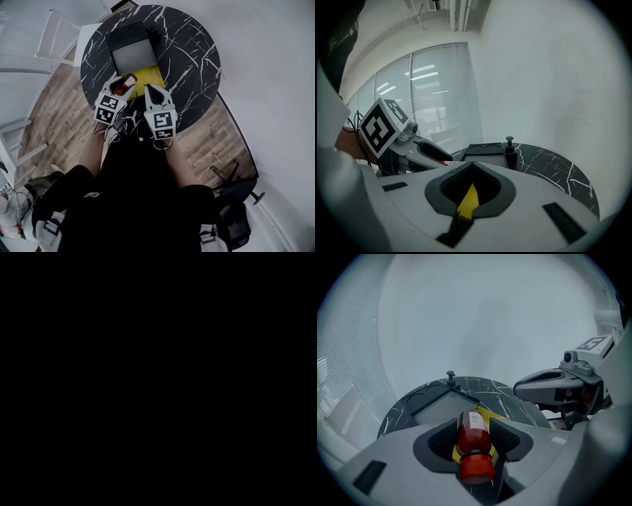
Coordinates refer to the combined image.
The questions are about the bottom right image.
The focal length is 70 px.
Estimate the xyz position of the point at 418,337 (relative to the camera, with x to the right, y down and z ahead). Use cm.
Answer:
(-57.2, -43.4, 58.1)

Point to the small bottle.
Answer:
(474, 440)

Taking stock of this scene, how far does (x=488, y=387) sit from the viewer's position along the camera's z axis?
502mm

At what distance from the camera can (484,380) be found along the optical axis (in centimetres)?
59.0

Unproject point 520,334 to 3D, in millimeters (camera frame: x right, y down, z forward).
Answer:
(389, -390, 513)

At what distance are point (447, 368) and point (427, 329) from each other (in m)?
0.433

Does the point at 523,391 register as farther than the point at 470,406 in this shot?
No

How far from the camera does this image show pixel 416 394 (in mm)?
263

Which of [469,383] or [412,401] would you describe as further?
[469,383]

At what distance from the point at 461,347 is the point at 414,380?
735 millimetres

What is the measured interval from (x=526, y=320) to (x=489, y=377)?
2.018 ft

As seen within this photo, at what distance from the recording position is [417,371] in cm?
73.2

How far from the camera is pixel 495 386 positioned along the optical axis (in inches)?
20.50

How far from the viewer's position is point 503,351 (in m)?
0.592

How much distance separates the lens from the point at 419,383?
2.612 feet

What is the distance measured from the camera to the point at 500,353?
604 mm

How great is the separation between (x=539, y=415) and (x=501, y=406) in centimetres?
21.3
